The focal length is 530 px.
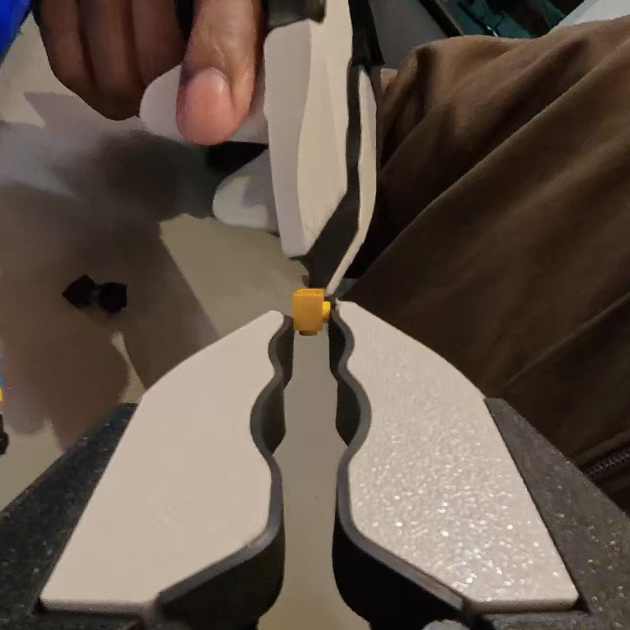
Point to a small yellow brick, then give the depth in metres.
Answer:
(308,312), 0.135 metres

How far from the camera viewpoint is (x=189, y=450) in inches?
3.26

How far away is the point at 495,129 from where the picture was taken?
1.194 ft

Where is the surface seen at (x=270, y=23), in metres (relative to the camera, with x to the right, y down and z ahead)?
(-0.011, -0.072, 0.141)

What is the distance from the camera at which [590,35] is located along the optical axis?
0.35 metres

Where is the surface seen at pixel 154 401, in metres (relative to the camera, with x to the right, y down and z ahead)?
(-0.029, 0.016, 0.094)

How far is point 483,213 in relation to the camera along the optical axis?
345 mm

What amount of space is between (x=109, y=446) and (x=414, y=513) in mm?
48

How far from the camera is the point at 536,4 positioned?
14.196ft

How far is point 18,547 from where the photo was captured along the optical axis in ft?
0.22

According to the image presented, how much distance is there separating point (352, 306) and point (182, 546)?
0.07 meters

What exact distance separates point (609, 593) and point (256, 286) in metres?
0.30

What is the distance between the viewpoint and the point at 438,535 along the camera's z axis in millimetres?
69

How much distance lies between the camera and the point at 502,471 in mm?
79
